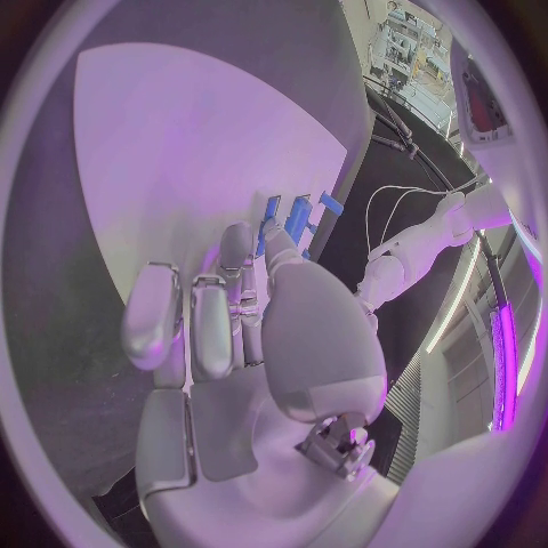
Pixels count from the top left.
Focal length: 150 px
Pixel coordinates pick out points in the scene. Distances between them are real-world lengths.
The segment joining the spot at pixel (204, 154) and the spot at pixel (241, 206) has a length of 4.7cm.
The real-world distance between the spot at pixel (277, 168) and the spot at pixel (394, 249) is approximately 33.2cm.
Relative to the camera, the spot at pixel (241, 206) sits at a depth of 11.3cm.
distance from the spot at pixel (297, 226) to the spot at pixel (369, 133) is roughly 53.2cm
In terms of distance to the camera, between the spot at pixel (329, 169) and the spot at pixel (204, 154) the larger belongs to the spot at pixel (329, 169).
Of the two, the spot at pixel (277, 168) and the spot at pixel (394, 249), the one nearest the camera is the spot at pixel (277, 168).
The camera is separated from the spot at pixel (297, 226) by 15.6cm.
